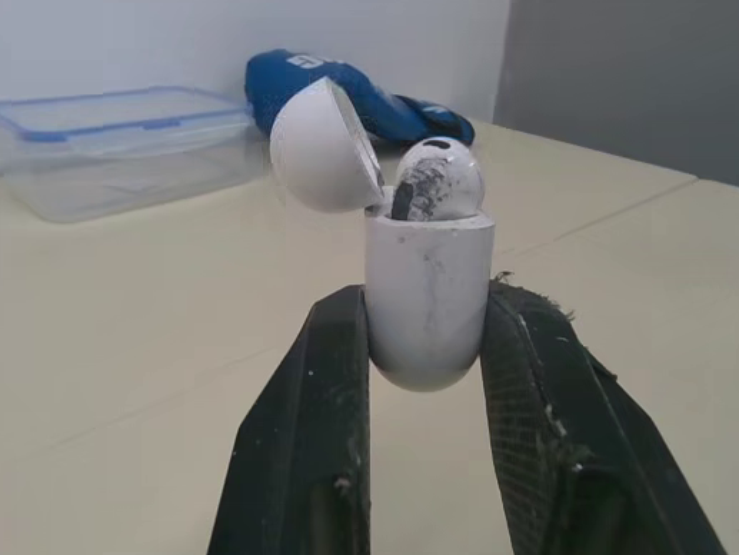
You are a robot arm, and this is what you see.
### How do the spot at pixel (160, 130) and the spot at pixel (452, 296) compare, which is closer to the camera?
It looks like the spot at pixel (452, 296) is nearer.

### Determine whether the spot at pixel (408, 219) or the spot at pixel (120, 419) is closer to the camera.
The spot at pixel (408, 219) is closer.

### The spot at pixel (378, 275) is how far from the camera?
About 8.4 cm.

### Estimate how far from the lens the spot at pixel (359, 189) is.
The depth is 8.3 cm.

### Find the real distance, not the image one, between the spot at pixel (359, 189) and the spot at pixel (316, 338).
I get 2.3 cm.

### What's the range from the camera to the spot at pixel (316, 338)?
Estimated at 7.5 cm.

